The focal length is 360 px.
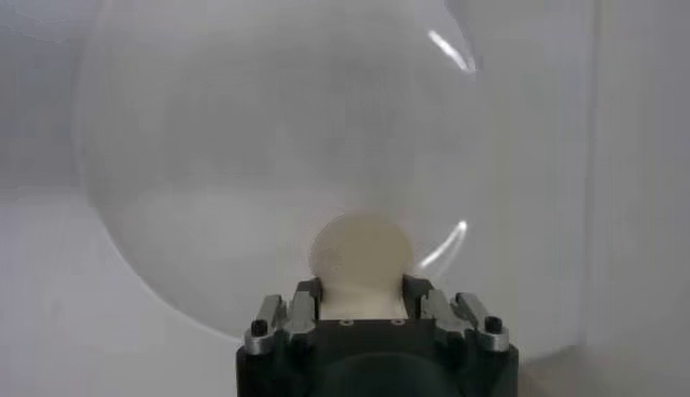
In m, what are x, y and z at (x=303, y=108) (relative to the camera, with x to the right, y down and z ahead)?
(-0.037, -0.077, 0.291)

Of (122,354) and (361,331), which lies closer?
(361,331)

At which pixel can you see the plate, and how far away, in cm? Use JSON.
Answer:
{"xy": [249, 140], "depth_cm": 27.8}

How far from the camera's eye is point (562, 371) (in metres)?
0.451

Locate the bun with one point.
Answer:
[358, 256]

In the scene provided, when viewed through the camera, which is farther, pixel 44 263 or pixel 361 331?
pixel 44 263

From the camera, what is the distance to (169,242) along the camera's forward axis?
0.266 meters

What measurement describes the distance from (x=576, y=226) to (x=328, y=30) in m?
0.368

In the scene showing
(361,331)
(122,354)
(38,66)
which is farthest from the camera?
(122,354)

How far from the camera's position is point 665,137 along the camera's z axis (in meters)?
0.350

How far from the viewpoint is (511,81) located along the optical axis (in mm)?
371

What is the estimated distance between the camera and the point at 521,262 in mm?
407

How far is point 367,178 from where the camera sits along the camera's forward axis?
1.046 feet

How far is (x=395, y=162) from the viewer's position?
326 mm

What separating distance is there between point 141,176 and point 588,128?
46.5 centimetres

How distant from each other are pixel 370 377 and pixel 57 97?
263 millimetres

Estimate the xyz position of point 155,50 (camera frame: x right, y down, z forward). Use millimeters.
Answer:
(-133, -105, 244)

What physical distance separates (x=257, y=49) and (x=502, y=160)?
0.875 ft

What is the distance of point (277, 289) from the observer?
0.300m
